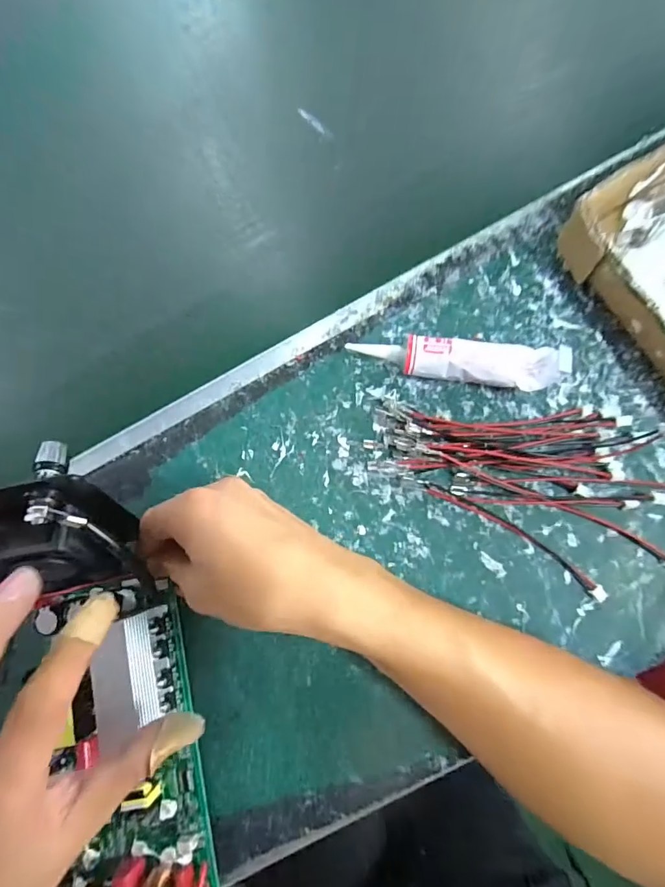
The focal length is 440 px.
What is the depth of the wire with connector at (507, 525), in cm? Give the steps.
Endpoints: (423, 483), (605, 599)
Physical size: about 13.2 cm
Size in the image = sqrt((605 - 423)^2 + (599 - 483)^2) = 216 px
Distance from the camera = focal length * physical size / size in the image = 440 * 13.2 / 216 = 26.9 cm
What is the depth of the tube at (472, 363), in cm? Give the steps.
Endpoints: (345, 349), (571, 369)
Physical size: about 14.5 cm
Size in the image = sqrt((571 - 345)^2 + (369 - 349)^2) = 227 px
Distance from the camera = focal length * physical size / size in the image = 440 * 14.5 / 227 = 28.1 cm
